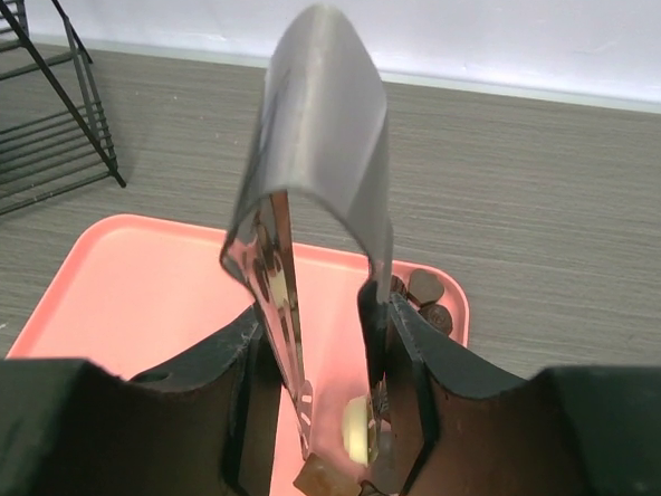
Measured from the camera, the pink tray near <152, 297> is 33.2cm away.
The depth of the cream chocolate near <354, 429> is 26.1cm.
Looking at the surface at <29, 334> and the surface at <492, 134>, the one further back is the surface at <492, 134>.
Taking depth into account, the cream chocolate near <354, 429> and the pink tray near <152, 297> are 17.9cm apart.
